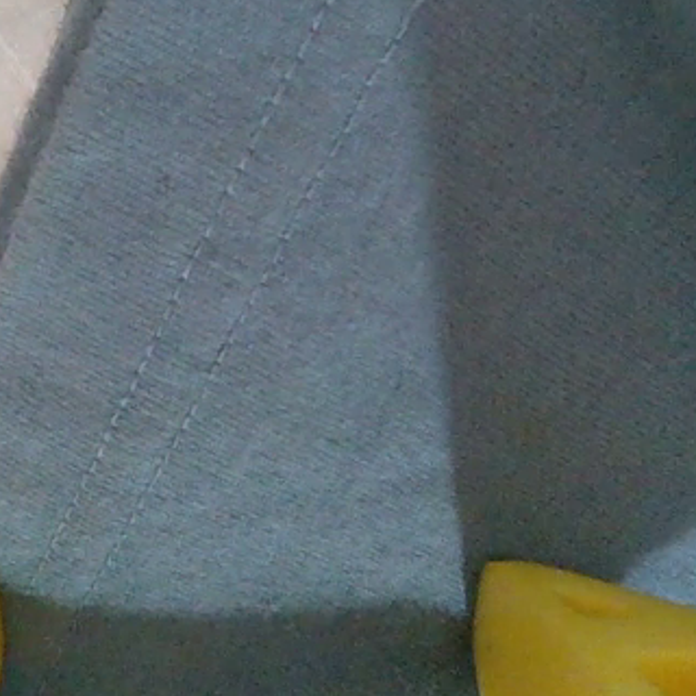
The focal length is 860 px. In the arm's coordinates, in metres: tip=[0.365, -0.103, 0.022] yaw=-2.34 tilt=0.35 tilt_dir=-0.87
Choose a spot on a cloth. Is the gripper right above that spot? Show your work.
Cloth: pixel (462, 212)
Spot straight below the gripper: (236, 608)
Error right in the image ≈ 0.023 m
Error up in the image ≈ 0.043 m
Image right, in the arm's axes = (cos(yaw), sin(yaw)) = (cos(-2.34), sin(-2.34)) = (-0.696, -0.718)
Image up, in the arm's axes = (-sin(yaw), cos(yaw)) = (0.718, -0.696)
Move = error right · image right + error up · image up = 0.023 · (-0.696, -0.718) + 0.043 · (0.718, -0.696) = (0.015, -0.046) m
Goal = tip + move = (0.365, -0.103) + (0.015, -0.046) = (0.380, -0.149) m
Distance to move = √(0.015² + (-0.046)²) = 0.048 m
Lined up (within 0.02 m)? 0.048 ≥ 0.02, so no
